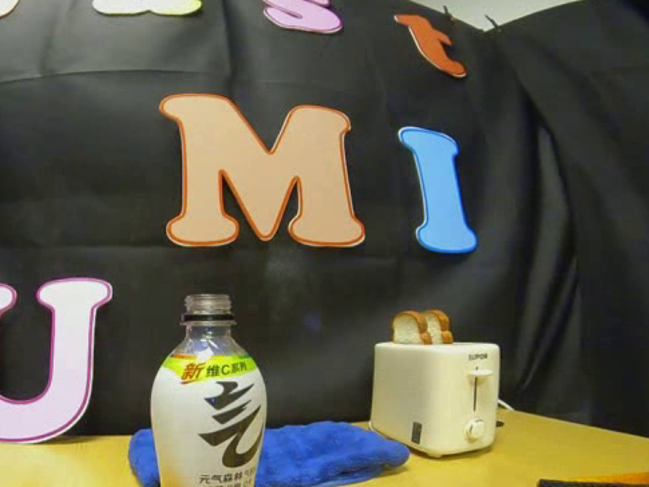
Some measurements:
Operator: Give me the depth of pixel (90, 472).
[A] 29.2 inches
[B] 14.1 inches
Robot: [B] 14.1 inches
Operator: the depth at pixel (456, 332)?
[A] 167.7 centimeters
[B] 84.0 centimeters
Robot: [B] 84.0 centimeters
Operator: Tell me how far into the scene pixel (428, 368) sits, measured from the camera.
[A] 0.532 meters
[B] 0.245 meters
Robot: [A] 0.532 meters
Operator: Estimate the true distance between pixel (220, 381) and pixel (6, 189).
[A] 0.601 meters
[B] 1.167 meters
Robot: [A] 0.601 meters
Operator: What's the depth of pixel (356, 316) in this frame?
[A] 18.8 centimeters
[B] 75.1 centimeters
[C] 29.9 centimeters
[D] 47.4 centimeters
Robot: [B] 75.1 centimeters
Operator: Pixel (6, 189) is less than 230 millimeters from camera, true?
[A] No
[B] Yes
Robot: [A] No
